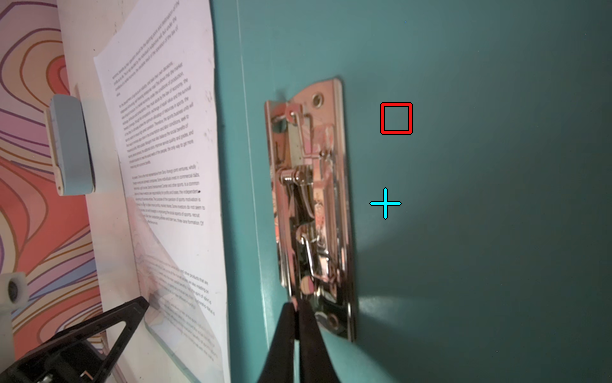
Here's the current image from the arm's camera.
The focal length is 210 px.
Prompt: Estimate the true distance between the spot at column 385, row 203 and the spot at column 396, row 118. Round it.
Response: The vector from the spot at column 385, row 203 to the spot at column 396, row 118 has a length of 3 centimetres.

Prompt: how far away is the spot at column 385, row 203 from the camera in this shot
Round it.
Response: The distance from the camera to the spot at column 385, row 203 comes out to 8 centimetres.

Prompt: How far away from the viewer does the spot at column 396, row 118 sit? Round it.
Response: The z-distance from the camera to the spot at column 396, row 118 is 7 centimetres.

